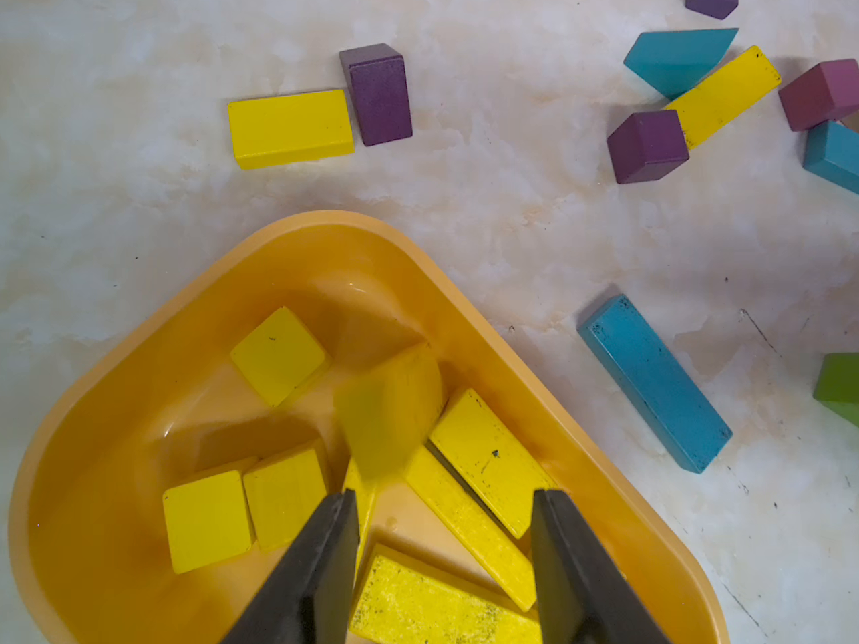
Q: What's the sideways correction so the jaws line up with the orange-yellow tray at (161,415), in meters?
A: left 0.124 meters
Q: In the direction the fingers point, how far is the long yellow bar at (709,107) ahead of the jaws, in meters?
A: 0.227 meters
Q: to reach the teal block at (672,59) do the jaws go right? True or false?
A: true
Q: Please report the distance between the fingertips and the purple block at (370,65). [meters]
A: 0.204 meters
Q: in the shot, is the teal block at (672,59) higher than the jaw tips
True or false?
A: true
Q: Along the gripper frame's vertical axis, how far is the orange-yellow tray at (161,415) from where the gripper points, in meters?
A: down 0.057 meters
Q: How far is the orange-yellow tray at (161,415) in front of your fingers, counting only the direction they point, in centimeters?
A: 8.7 centimeters
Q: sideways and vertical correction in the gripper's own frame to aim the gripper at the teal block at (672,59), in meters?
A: right 0.143 meters, up 0.070 meters
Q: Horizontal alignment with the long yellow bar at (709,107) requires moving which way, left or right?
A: right
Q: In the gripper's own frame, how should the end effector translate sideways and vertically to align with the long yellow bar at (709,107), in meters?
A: right 0.166 meters, up 0.045 meters
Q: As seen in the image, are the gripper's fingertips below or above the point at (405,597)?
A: above
